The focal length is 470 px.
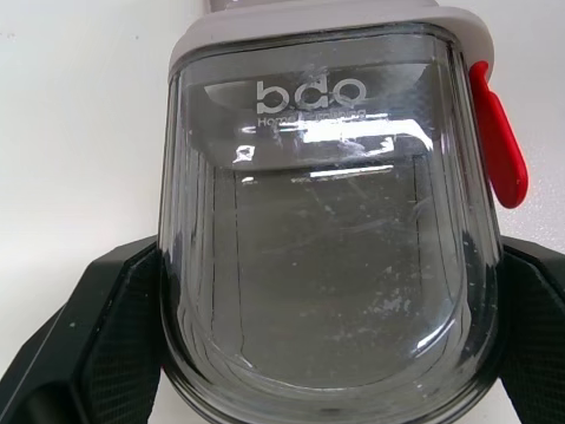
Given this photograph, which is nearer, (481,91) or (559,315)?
(559,315)

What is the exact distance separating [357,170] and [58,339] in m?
0.057

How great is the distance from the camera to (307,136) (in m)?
0.088

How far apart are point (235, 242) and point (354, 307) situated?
0.080ft

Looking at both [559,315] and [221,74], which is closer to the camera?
[559,315]

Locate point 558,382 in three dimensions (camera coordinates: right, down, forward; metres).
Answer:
(0.041, 0.025, 0.067)

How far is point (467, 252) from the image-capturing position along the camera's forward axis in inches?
3.21

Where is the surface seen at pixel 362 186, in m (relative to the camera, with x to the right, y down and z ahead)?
(0.015, -0.005, 0.086)

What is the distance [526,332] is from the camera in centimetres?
7.6

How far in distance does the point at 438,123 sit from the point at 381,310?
0.037m

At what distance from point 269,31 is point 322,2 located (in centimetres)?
1.2

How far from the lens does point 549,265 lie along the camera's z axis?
7.3cm

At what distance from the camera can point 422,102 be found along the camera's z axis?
0.288 ft

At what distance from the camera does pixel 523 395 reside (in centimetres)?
7.8

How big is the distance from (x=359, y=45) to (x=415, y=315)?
0.168 ft

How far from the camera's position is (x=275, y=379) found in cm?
7.7

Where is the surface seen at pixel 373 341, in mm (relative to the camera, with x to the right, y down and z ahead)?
(16, 22, 78)

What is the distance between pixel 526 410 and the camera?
77mm

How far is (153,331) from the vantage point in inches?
3.41
